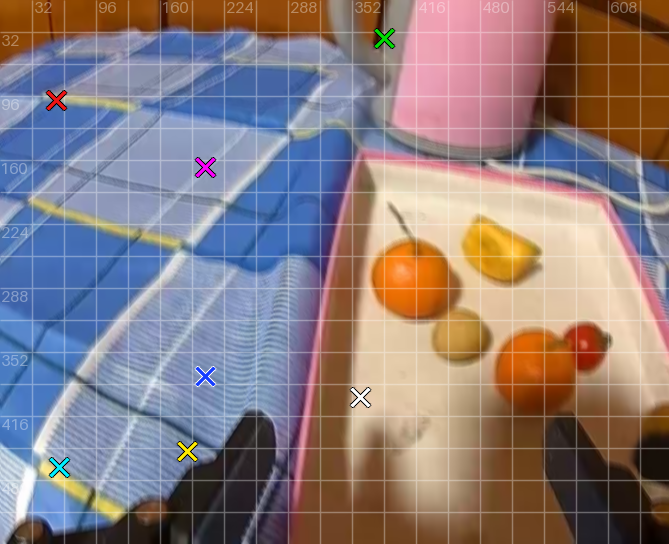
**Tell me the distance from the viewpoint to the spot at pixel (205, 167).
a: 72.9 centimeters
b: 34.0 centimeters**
b: 34.0 centimeters

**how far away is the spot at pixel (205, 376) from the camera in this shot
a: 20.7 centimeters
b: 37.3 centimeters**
a: 20.7 centimeters

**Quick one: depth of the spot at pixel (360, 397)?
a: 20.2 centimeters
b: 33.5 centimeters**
a: 20.2 centimeters

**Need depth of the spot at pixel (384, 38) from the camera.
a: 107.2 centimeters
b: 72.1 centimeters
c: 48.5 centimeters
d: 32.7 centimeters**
d: 32.7 centimeters

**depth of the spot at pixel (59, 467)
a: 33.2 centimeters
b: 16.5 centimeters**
b: 16.5 centimeters

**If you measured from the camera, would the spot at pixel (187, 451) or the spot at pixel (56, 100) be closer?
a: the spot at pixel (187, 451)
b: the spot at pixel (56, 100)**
a: the spot at pixel (187, 451)

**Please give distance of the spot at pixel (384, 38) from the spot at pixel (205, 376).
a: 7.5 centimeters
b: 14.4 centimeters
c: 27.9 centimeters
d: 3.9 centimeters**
c: 27.9 centimeters

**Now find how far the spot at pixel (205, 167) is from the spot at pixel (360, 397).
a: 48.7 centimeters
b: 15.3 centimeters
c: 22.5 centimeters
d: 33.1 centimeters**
c: 22.5 centimeters

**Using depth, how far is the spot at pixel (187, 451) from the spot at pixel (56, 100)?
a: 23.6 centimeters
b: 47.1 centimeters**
b: 47.1 centimeters

